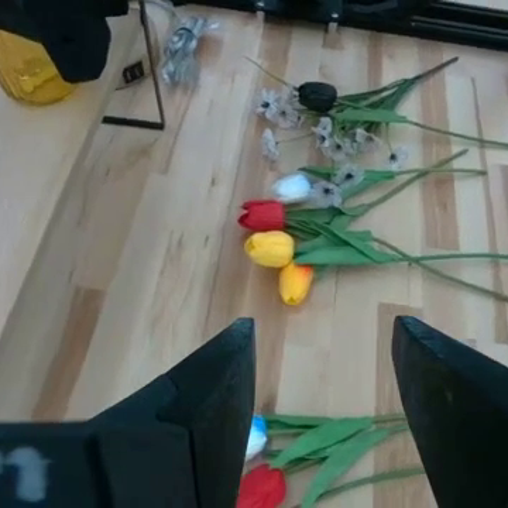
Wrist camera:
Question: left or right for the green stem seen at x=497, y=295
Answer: Right

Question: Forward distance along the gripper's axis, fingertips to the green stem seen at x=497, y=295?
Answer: About 33.9 centimeters

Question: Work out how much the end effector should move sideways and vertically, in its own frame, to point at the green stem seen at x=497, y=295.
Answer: Right by 20.8 centimeters / down by 14.4 centimeters

